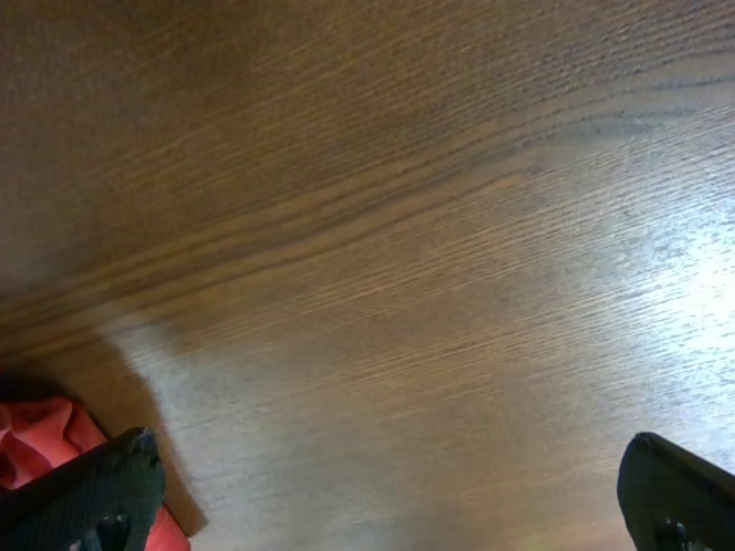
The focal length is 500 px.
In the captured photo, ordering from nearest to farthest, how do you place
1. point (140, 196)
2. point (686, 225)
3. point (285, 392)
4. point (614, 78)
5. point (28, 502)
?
point (28, 502) < point (614, 78) < point (686, 225) < point (140, 196) < point (285, 392)

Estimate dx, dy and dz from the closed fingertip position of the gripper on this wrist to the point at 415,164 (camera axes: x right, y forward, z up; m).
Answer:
(0.016, 0.115, 0.082)

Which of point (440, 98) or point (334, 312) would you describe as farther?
point (334, 312)

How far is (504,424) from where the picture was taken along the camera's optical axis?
0.884 ft

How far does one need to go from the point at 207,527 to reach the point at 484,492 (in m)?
0.185

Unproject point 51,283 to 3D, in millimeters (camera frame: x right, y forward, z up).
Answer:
(-160, 258, -4)

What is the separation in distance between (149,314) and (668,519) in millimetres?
244

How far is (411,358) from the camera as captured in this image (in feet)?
0.838

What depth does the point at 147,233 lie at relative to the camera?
0.784ft

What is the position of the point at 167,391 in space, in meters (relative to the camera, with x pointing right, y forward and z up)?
(-0.111, 0.283, -0.065)

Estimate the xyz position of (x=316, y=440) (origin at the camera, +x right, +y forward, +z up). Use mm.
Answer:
(-29, 288, -95)

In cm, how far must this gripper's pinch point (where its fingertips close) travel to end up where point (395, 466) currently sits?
21.2

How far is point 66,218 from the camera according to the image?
24.0 cm

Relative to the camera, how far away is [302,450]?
0.293 m

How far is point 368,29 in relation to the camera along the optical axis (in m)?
0.189

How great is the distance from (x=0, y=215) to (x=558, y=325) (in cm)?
27.3

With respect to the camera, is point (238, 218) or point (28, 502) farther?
point (238, 218)

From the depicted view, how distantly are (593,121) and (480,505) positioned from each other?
0.230 meters

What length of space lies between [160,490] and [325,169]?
0.148 metres

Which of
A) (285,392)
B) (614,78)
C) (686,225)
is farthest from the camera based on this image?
(285,392)

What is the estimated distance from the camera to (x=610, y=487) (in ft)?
0.929

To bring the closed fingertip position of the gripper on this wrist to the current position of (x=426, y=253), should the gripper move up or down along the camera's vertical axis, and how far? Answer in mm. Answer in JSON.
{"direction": "up", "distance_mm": 45}

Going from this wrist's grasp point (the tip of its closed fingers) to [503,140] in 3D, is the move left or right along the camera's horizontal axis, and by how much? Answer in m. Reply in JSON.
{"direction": "right", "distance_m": 0.052}

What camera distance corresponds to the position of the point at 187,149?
0.715ft

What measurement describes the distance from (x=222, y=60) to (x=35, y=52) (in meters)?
0.078

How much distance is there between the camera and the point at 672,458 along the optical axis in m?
0.078

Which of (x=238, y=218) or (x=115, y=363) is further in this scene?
(x=115, y=363)
